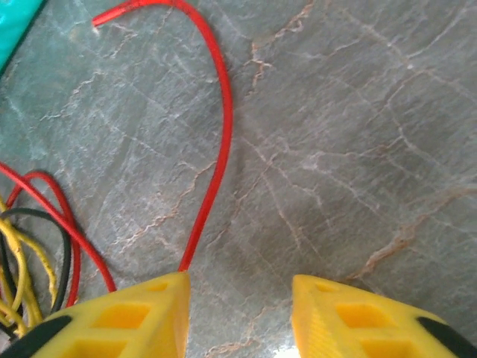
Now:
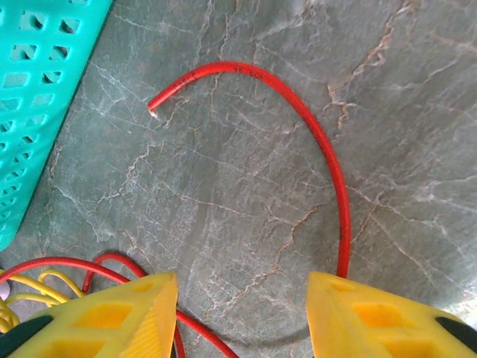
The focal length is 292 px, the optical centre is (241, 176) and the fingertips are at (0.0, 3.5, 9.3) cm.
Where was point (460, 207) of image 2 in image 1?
[336, 180]
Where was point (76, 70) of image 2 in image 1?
out of view
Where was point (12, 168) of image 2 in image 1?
out of view
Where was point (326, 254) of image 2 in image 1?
[219, 206]
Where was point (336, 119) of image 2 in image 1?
[252, 76]
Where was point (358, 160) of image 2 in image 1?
[263, 119]
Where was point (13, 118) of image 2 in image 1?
out of view
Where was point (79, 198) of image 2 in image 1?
[25, 112]
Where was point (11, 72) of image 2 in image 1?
out of view
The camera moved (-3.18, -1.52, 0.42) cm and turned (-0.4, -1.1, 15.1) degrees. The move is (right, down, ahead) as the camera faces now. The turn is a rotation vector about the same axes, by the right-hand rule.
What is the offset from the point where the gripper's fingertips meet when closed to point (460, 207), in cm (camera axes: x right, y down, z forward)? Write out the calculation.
Same point in image 1: (336, 180)
Lens distortion: small
Corrected for the turn = (336, 180) rotated by (0.4, 1.1, -15.1) degrees = (340, 152)
Disparity in x = 340 - 460 = -120 px
Pixels from centre = 340 - 241 = 99 px
Depth = (focal length * move right - pixels from centre * move ahead) / disparity = (292 * (-3.18) - 99 * 0.42) / (-120) = (-928.56 - 41.58) / (-120) = -970.14 / (-120) = 8.1 cm
Right of the camera = (x - centre x) * depth / focal length = (460 - 241) * 8.1 / 292 = 6.1 cm
Down from the camera = (y - centre y) * depth / focal length = (207 - 176) * 8.1 / 292 = 0.9 cm
From the fingertips = (right, down, depth) - fingertips = (6.1, 0.9, 8.1) - (0.0, 3.5, 9.3) = (6.1, -2.6, -1.2) cm
Would closing now pinch that exact spot? no
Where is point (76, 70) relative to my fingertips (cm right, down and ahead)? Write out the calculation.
Same point in image 1: out of view, so can't triangulate
Estimated depth: about 11.7 cm
Right of the camera = (x - centre x) * depth / focal length = (76 - 241) * 11.7 / 292 = -6.6 cm
Down from the camera = (y - centre y) * depth / focal length = (70 - 176) * 11.7 / 292 = -4.2 cm
From the fingertips = (right, down, depth) - fingertips = (-6.6, -4.2, 11.7) - (0.0, 3.5, 9.3) = (-6.6, -7.7, 2.4) cm
Would closing now pinch that exact spot? no
